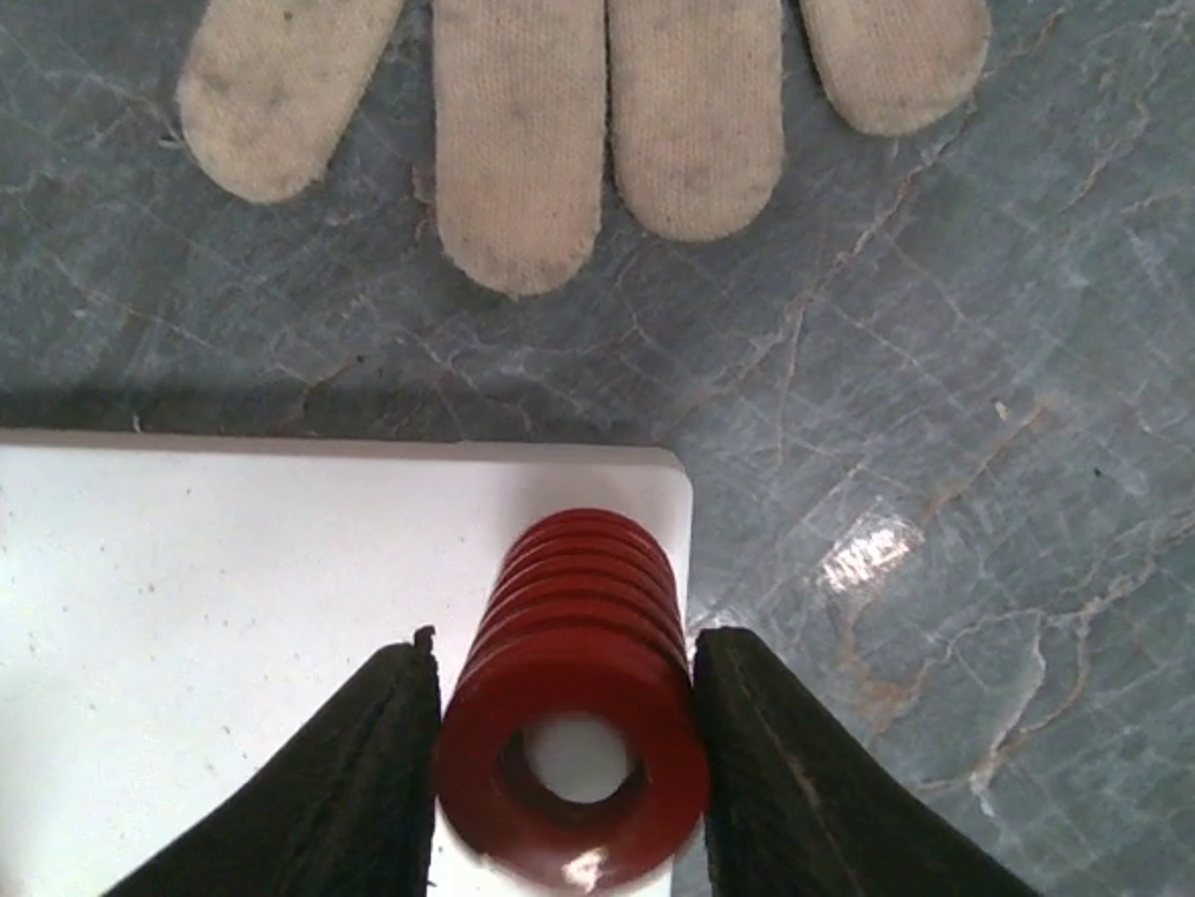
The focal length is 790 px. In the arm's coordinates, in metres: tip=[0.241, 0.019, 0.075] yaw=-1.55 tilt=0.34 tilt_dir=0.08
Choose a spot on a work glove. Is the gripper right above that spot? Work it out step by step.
Work glove: pixel (586, 64)
Where the gripper would land: (546, 677)
Offset right in the image ≈ 0.006 m
Offset up in the image ≈ 0.086 m
Image right, in the arm's axes = (cos(yaw), sin(yaw)) = (cos(-1.55), sin(-1.55)) = (0.021, -1.000)
Image up, in the arm's axes = (-sin(yaw), cos(yaw)) = (1.000, 0.021)
Move = offset right × image right + offset up × image up = 0.006 × (0.021, -1.000) + 0.086 × (1.000, 0.021) = (0.086, -0.004) m
Target = tip + move = (0.241, 0.019) + (0.086, -0.004) = (0.327, 0.015) m
Length of the move = √(0.086² + (-0.004)²) = 0.086 m
Lined up (within 0.02 m)? 0.086 ≥ 0.02, so no
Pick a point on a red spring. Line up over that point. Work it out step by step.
Red spring: pixel (576, 704)
Where the gripper would land: (546, 677)
Offset right in the image ≈ 0.003 m
Offset up in the image ≈ 0.002 m
Image right, in the arm's axes = (cos(yaw), sin(yaw)) = (cos(-1.55), sin(-1.55)) = (0.021, -1.000)
Image up, in the arm's axes = (-sin(yaw), cos(yaw)) = (1.000, 0.021)
Move = offset right × image right + offset up × image up = 0.003 × (0.021, -1.000) + 0.002 × (1.000, 0.021) = (0.002, -0.003) m
Target = tip + move = (0.241, 0.019) + (0.002, -0.003) = (0.243, 0.016) m
Length of the move = √(0.002² + (-0.003)²) = 0.004 m
Already lined up (within 0.02 m)? 0.004 < 0.02, so yes
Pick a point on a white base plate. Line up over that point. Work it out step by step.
White base plate: pixel (202, 613)
Where the gripper would land: (546, 677)
Offset right in the image ≈ -0.068 m
Offset up in the image ≈ -0.014 m, after correcting for the viewing angle (in raw pixels, the point is above the landing spot)
Image right, in the arm's axes = (cos(yaw), sin(yaw)) = (cos(-1.55), sin(-1.55)) = (0.021, -1.000)
Image up, in the arm's axes = (-sin(yaw), cos(yaw)) = (1.000, 0.021)
Move = offset right × image right + offset up × image up = -0.068 × (0.021, -1.000) + (-0.014) × (1.000, 0.021) = (-0.015, 0.068) m
Target = tip + move = (0.241, 0.019) + (-0.015, 0.068) = (0.226, 0.087) m
Length of the move = √((-0.015)² + 0.068²) = 0.070 m
Already lined up (within 0.02 m)? 0.070 ≥ 0.02, so no
